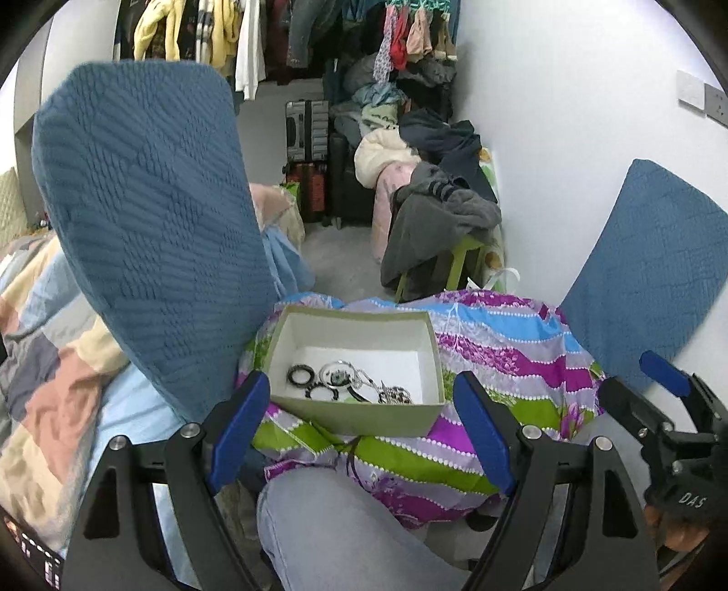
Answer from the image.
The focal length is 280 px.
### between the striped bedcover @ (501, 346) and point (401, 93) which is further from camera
point (401, 93)

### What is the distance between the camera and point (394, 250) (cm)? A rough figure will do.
110 centimeters

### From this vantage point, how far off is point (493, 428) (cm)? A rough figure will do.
8 centimeters

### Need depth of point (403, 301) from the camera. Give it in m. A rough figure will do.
1.22 meters

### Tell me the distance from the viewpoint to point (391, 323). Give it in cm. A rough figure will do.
47 centimeters

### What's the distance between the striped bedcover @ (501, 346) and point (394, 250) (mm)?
658 millimeters

